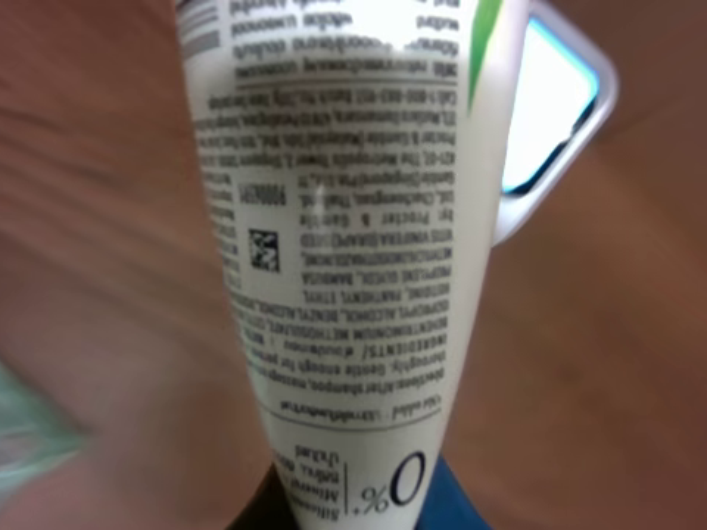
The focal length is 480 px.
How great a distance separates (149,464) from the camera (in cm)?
24.8

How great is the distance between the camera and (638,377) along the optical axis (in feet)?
1.119

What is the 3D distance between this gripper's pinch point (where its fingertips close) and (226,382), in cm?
18.6

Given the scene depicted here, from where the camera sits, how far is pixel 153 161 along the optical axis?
10.66 inches

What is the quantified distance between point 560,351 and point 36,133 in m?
0.346

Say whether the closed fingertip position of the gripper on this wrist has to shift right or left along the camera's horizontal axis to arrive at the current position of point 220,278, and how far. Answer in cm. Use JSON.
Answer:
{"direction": "left", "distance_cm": 7.6}

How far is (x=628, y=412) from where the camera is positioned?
0.334 meters

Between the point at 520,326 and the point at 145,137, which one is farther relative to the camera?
the point at 520,326

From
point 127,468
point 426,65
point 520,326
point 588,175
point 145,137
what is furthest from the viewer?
point 588,175

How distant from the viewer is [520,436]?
1.013ft

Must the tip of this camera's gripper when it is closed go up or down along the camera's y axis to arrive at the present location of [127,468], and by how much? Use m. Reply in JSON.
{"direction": "down", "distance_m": 0.070}

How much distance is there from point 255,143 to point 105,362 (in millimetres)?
237

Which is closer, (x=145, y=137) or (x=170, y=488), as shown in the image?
(x=170, y=488)

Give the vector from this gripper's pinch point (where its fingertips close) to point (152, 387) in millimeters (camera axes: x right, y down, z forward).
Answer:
(-107, 31, 159)

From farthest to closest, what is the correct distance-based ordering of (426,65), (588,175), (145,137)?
(588,175)
(145,137)
(426,65)

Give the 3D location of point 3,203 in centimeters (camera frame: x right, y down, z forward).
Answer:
(-18.1, -3.2, 24.7)

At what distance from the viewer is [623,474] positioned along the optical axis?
0.326m

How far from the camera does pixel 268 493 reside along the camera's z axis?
6.3 centimetres

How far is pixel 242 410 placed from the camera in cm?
26.5

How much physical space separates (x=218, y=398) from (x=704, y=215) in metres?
0.378

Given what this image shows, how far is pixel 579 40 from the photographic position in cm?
24.9

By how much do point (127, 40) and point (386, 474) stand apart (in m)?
0.300

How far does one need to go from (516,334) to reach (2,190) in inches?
12.27

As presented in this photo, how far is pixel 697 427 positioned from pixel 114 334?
403 millimetres

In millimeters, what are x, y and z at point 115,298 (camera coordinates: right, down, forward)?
(-127, 18, 255)

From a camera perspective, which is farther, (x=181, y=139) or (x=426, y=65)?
(x=181, y=139)

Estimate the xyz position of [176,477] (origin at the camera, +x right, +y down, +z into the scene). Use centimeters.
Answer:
(-9.3, 11.2, 25.1)
